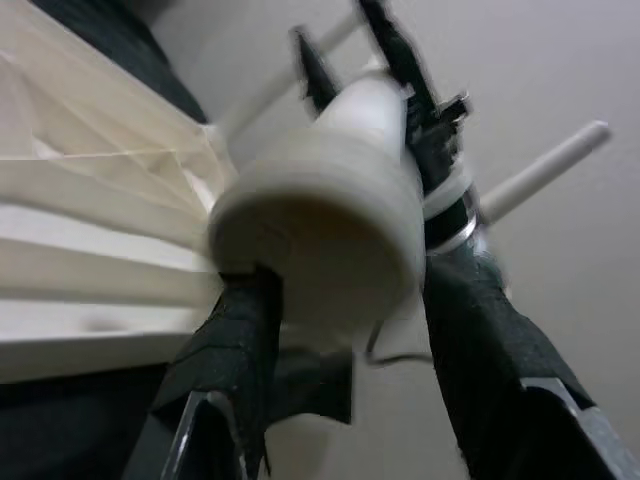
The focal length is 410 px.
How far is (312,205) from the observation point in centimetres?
7.8

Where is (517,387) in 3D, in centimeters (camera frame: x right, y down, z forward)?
(2.9, 2.2, 6.1)

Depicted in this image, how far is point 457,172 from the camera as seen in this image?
242 millimetres

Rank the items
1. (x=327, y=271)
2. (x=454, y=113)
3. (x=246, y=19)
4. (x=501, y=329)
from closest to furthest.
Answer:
(x=501, y=329) < (x=327, y=271) < (x=454, y=113) < (x=246, y=19)

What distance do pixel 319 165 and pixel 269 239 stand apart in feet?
0.062

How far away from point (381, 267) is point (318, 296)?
1.9 cm

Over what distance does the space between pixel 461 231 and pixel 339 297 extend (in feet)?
0.614

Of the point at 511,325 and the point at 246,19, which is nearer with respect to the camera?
the point at 511,325

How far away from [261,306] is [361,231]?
0.99 inches

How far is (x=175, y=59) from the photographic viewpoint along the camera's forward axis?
85.7 centimetres

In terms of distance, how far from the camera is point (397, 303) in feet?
0.308

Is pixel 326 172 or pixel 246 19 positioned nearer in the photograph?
pixel 326 172

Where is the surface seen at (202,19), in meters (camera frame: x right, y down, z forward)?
(-0.256, -0.463, 0.850)

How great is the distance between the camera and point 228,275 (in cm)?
9.2

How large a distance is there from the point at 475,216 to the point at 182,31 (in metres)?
0.833

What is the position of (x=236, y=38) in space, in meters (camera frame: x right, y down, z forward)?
(-0.180, -0.412, 0.829)

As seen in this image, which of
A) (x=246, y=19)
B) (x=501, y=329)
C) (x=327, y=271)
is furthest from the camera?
(x=246, y=19)

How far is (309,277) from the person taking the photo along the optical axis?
3.63 inches

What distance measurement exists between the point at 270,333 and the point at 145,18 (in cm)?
101.2

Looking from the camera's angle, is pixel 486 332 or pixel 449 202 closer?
pixel 486 332

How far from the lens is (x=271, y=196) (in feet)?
0.259

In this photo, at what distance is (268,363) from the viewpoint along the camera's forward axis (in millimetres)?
80

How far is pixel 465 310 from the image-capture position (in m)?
0.076
